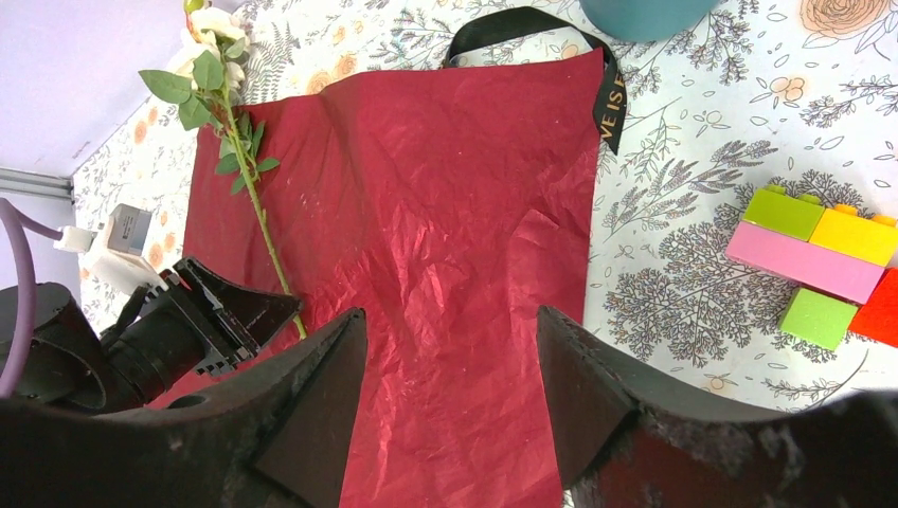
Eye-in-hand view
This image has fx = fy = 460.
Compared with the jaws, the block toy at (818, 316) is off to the right.
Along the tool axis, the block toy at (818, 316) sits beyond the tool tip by 1.7 in.
